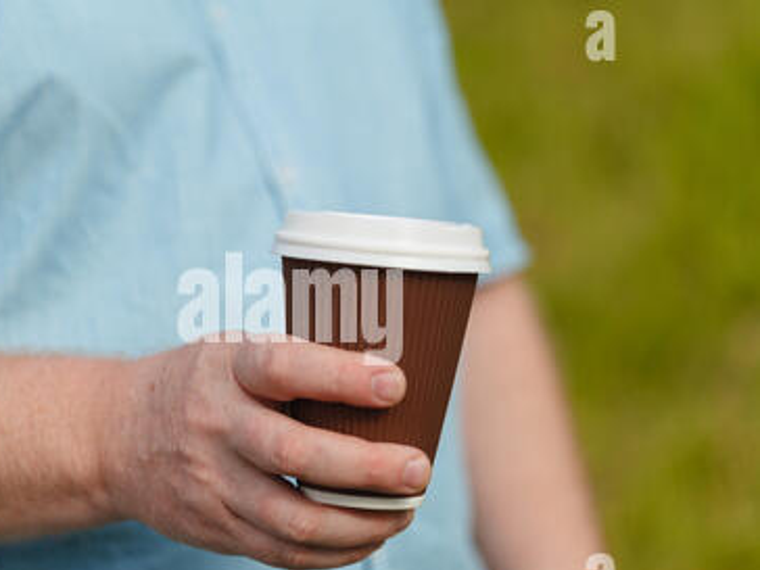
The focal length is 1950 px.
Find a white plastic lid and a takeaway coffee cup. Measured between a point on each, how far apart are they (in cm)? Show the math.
White plastic lid: at (383, 243), depth: about 78.3 cm
Takeaway coffee cup: at (381, 320), depth: about 79.5 cm
Gap in the image plane: about 3.1 cm
Depth gap = 79.5 - 78.3 = 1.2 cm
Distance = sqrt(gap in the image plane^2 + depth gap^2) = sqrt(3.1^2 + 1.2^2) = 3.3 cm
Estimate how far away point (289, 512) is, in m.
0.794
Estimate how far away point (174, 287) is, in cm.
96.1
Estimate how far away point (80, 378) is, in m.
0.858
